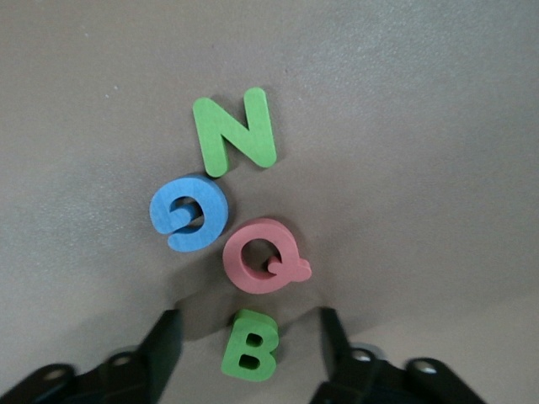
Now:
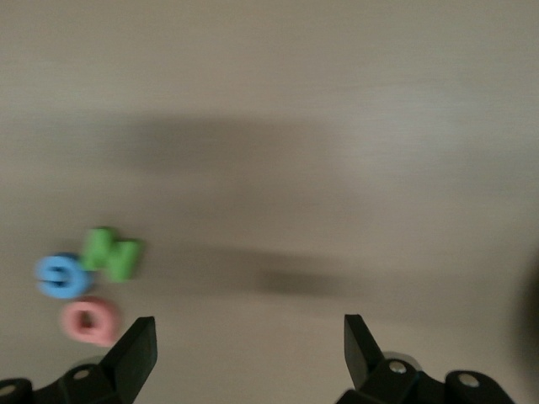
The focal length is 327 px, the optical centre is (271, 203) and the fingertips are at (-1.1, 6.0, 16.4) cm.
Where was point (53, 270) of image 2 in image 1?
[176, 208]
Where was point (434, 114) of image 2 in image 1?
out of view
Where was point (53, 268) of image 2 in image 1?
[175, 203]
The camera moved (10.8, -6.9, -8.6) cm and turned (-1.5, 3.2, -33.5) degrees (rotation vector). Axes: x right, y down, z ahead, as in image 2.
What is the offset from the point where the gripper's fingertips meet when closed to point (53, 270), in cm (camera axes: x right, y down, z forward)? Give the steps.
In image 1: (176, 208)
Lens distortion: small
Corrected for the turn = (176, 208) rotated by (1.5, -3.2, 33.5) degrees = (172, 140)
Parallax in y = 140 - 270 = -130 px
Pixels from centre = 140 - 203 = -63 px
Depth = (focal length * move down - pixels from centre * move ahead) / parallax = (327 * (-6.9) - (-63) * (-8.6)) / (-130) = (-2256.3 - 541.8) / (-130) = -2798.1 / (-130) = 21.5 cm
Right of the camera ≈ -14.5 cm
Down from the camera ≈ 4.5 cm
Offset = (right, down, depth) - fingertips = (-14.5, 4.5, 21.5) - (-1.1, 6.0, 16.4) = (-13.4, -1.5, 5.1) cm
Between the fingers? no
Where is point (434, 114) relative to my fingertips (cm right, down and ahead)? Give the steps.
In image 1: out of view, so can't triangulate
Estimated depth ≈ 18.9 cm
Right of the camera = (x - centre x) * depth / focal length = (434 - 271) * 18.9 / 327 = 9.4 cm
Down from the camera = (y - centre y) * depth / focal length = (114 - 203) * 18.9 / 327 = -5.1 cm
Offset = (right, down, depth) - fingertips = (9.4, -5.1, 18.9) - (-1.1, 6.0, 16.4) = (10.5, -11.1, 2.5) cm
Between the fingers? no
